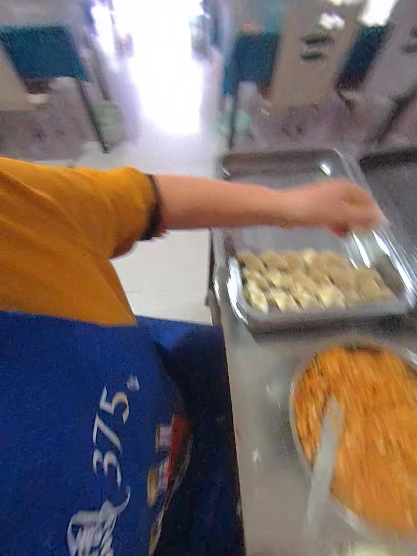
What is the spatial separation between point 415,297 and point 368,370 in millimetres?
148

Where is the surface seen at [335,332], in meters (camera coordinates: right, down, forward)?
(0.210, 0.090, 0.408)

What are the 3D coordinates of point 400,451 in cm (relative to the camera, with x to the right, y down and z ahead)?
(24.5, 22.5, 31.8)

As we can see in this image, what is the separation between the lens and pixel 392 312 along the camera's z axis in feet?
1.247

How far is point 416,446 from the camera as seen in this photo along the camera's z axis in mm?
320

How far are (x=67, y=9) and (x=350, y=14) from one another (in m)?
1.700

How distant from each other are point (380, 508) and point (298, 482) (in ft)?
0.316

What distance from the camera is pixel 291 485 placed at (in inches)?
13.71

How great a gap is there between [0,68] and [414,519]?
76.6 centimetres

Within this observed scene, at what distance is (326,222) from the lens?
32.7cm

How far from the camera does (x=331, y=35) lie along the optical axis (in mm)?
1247

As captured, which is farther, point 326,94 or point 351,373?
point 326,94

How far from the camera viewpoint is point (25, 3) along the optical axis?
189 millimetres

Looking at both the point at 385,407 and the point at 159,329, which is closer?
the point at 385,407

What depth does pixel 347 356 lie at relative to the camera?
14.71 inches

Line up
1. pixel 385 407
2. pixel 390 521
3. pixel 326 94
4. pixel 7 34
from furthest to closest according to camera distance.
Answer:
pixel 326 94 → pixel 385 407 → pixel 390 521 → pixel 7 34

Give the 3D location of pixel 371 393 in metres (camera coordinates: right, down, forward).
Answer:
(0.233, 0.167, 0.353)

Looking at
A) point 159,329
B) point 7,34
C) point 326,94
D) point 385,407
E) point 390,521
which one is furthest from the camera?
point 326,94

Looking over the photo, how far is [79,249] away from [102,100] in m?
0.254

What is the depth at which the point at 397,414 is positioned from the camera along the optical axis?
340mm

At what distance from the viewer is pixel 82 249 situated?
23.9 cm

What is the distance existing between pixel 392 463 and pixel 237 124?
6.318 feet

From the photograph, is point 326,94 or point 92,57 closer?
point 92,57
